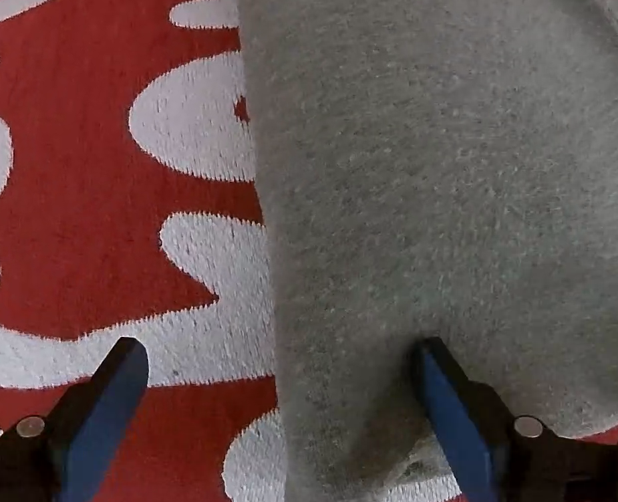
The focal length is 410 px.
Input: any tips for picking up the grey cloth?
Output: Pinch a fold or an edge gently and lift slowly so you don't grab the patterned textile underneath.
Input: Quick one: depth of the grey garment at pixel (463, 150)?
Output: The depth is 13.4 cm.
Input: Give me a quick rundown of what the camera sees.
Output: A piece of soft grey fabric, possibly a garment, lies over a red and white patterned textile. Two dark gripper fingers with bluish inner faces come in from the lower left and lower right. The right finger is at the grey fabric, which is creased there.
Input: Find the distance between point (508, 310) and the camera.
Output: The camera is 13.2 cm from point (508, 310).
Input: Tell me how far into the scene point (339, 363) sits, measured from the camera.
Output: 12.3 cm.
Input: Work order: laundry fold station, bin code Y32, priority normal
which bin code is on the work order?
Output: The bin code is Y32.
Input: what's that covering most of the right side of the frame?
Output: Soft grey fabric, possibly a garment
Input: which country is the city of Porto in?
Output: Porto is in Portugal.
